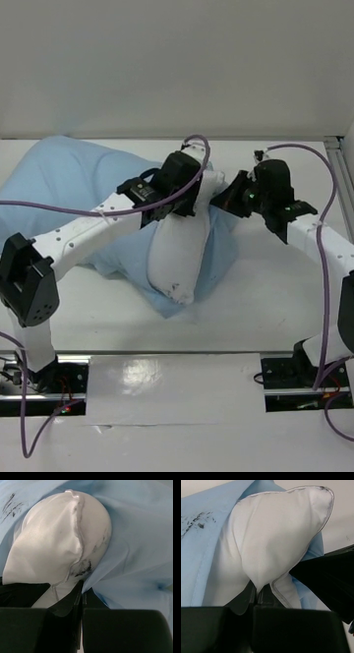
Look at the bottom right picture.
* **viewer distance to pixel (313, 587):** 0.149 m.
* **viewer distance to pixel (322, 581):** 0.140 m.
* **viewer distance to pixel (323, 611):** 0.034 m.
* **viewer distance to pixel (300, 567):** 0.151 m.
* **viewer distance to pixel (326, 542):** 0.349 m.
